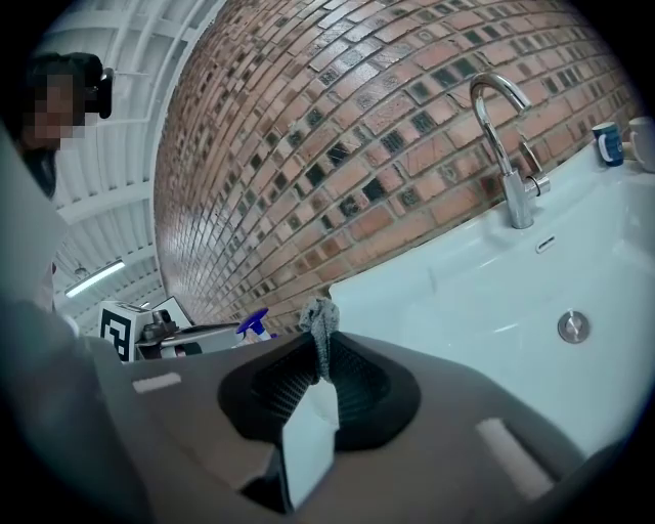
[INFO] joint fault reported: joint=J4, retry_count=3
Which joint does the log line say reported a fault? Joint J4
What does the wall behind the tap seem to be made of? The wall seems to be made of bricks.
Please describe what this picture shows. A wide-angle view from a gripper holding a grey cloth beside a white sink with a chrome tap, with a patterned wall behind it and a person with a blurred face at the upper left.
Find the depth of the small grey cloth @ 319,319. 103 millimeters.
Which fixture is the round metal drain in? Sink
